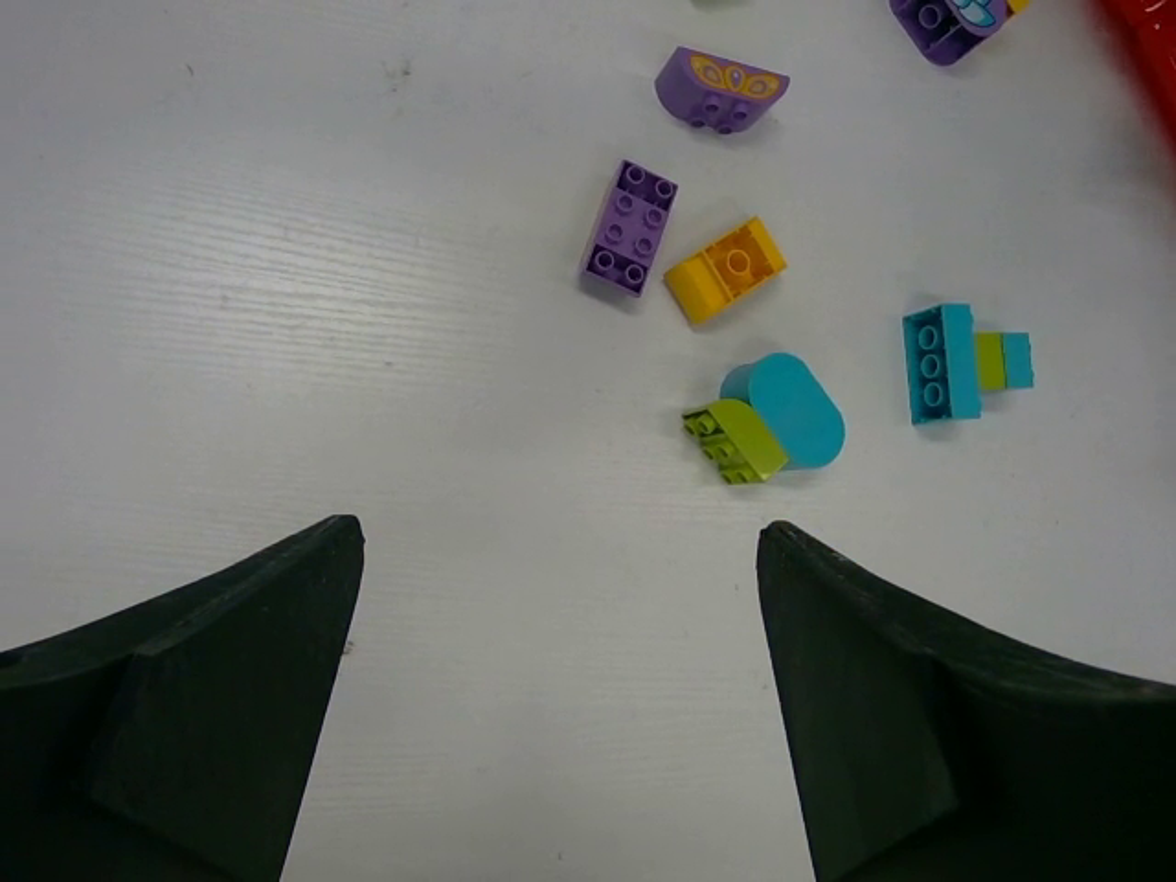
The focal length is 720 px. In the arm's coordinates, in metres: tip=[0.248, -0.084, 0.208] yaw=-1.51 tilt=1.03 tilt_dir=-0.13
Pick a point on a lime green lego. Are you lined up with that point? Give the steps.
Lime green lego: at (737, 440)
Spot straight below the gripper: (447, 533)
Gap right in the image ≈ 0.132 m
Gap up in the image ≈ 0.045 m
Image right, in the arm's axes = (cos(yaw), sin(yaw)) = (cos(-1.51), sin(-1.51)) = (0.061, -0.998)
Image up, in the arm's axes = (-sin(yaw), cos(yaw)) = (0.998, 0.061)
Move = gap right * image right + gap up * image up = 0.132 * (0.061, -0.998) + 0.045 * (0.998, 0.061) = (0.053, -0.129) m
New position = tip + move = (0.248, -0.084) + (0.053, -0.129) = (0.301, -0.213) m
Length of the move = sqrt(0.053^2 + (-0.129)^2) = 0.139 m
Lined up (within 0.02 m)? 0.139 >= 0.02, so no
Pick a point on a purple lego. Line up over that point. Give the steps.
Purple lego: at (704, 90)
Spot straight below the gripper: (447, 533)
Gap right in the image ≈ 0.117 m
Gap up in the image ≈ 0.219 m
Image right, in the arm's axes = (cos(yaw), sin(yaw)) = (cos(-1.51), sin(-1.51)) = (0.061, -0.998)
Image up, in the arm's axes = (-sin(yaw), cos(yaw)) = (0.998, 0.061)
Move = gap right * image right + gap up * image up = 0.117 * (0.061, -0.998) + 0.219 * (0.998, 0.061) = (0.226, -0.103) m
New position = tip + move = (0.248, -0.084) + (0.226, -0.103) = (0.474, -0.187) m
Length of the move = sqrt(0.226^2 + (-0.103)^2) = 0.248 m
Lined up to begin with (within 0.02 m)? 0.248 >= 0.02, so no
